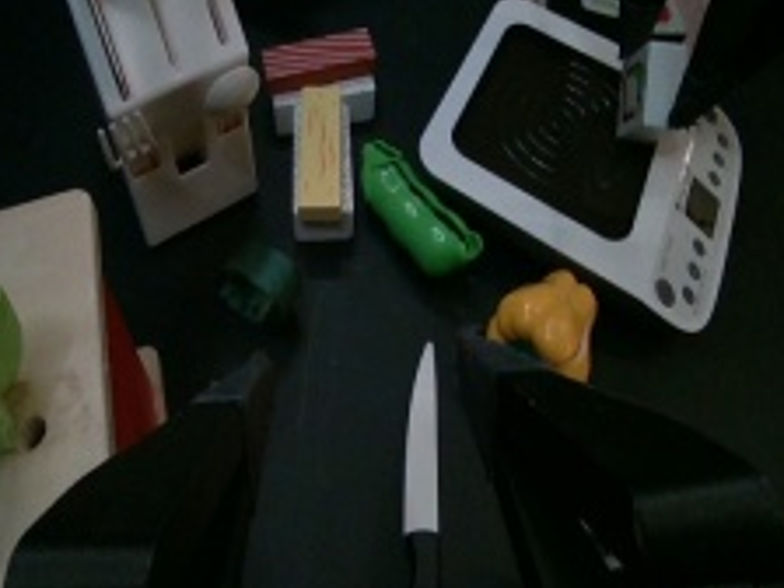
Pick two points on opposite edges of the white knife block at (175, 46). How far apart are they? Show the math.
Real span ≈ 6.8 cm
Opposite edges: (93, 74), (239, 25)
Apparent span = √((239 − 93)² + (74 − 25)²) = 154 px
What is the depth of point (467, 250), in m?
0.30
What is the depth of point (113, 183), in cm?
34.1
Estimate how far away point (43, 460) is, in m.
0.17
